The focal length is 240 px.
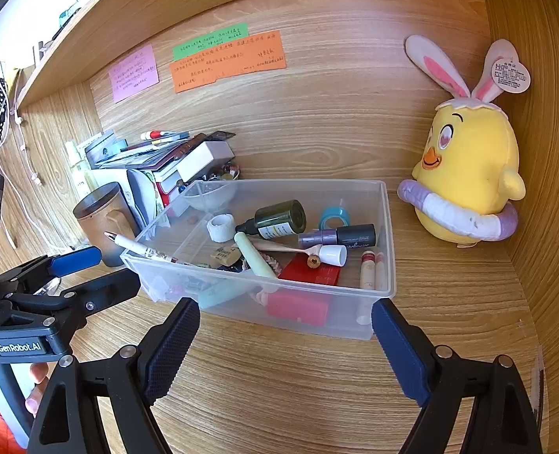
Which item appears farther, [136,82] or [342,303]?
[136,82]

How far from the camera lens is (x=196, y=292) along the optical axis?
0.704 feet

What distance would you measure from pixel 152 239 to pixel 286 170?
0.811 ft

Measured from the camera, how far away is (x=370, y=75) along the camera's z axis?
0.279 meters

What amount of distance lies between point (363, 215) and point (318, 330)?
155 millimetres

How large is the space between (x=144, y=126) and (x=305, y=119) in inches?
13.33

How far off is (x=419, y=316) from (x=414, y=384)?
0.166 meters

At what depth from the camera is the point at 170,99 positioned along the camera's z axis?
382 mm

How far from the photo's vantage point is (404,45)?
9.17 inches

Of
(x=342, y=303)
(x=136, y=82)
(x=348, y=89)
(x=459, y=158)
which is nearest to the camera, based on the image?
(x=342, y=303)

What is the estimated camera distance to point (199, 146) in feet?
1.151

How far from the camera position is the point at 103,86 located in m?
0.378

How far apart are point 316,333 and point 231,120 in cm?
35.1

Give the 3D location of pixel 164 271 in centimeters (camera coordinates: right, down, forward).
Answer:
(-10.7, 4.0, 20.5)

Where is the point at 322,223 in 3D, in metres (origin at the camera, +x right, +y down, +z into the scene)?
(0.052, -0.005, 0.291)

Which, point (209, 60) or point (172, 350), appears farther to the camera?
point (209, 60)

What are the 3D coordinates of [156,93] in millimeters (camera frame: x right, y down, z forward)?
(-238, -262, 377)

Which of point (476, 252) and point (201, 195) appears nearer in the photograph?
point (476, 252)

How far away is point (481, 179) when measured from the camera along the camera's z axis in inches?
6.85

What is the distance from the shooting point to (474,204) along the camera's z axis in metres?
0.184

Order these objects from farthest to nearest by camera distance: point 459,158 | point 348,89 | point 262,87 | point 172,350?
1. point 262,87
2. point 348,89
3. point 459,158
4. point 172,350

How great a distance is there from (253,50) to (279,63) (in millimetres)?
48

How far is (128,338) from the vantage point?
222mm
